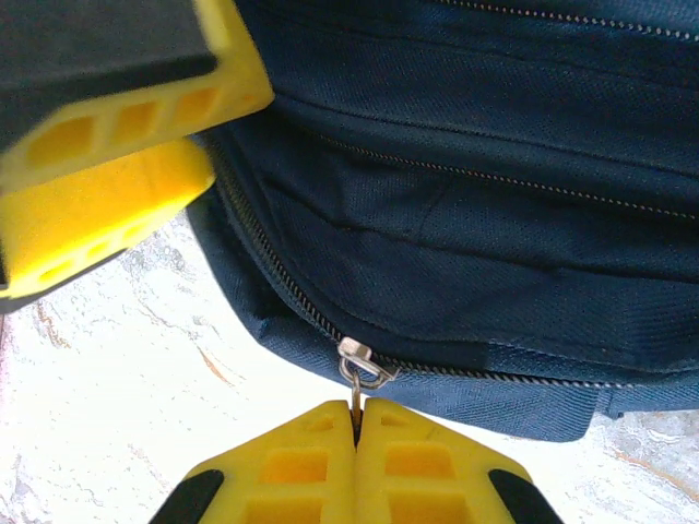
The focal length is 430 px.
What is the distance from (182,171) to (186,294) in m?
0.089

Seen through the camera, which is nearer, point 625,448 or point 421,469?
point 421,469

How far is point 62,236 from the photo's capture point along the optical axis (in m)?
0.099

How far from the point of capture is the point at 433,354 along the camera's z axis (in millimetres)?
117

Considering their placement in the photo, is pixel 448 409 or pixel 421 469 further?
pixel 448 409

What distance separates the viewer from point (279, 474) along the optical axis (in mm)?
72

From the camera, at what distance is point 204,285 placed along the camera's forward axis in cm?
19.4

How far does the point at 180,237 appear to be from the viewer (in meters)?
0.200

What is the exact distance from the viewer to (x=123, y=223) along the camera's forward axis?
108mm

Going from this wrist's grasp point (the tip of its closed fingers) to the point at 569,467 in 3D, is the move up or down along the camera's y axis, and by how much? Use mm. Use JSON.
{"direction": "down", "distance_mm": 37}

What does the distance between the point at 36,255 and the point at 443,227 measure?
0.348ft

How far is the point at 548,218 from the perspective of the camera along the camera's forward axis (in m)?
0.127

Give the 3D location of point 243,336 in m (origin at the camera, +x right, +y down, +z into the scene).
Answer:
(-0.047, 0.033, 0.187)

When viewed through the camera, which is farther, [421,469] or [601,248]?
[601,248]

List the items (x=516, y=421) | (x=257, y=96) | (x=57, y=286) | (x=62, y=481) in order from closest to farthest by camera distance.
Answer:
(x=257, y=96) < (x=57, y=286) < (x=516, y=421) < (x=62, y=481)

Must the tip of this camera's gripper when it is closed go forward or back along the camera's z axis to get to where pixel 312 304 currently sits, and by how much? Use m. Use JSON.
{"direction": "forward", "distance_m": 0.028}

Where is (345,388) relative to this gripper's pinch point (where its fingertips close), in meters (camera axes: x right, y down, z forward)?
(-0.003, 0.015, 0.079)

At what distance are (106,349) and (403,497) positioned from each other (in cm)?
19.5

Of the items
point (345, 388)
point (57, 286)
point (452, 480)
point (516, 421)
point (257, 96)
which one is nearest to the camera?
point (452, 480)

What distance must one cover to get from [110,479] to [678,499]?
23.1 centimetres

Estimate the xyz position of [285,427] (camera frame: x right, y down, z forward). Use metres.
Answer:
(-0.012, 0.031, 0.079)

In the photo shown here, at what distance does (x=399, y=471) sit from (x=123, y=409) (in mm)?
177

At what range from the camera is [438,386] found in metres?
0.133

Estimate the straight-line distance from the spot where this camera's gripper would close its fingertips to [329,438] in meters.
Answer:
0.020

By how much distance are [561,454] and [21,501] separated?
0.834 feet

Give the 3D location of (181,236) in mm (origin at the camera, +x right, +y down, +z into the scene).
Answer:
(-79, -12, 200)

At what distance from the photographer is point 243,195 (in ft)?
0.420
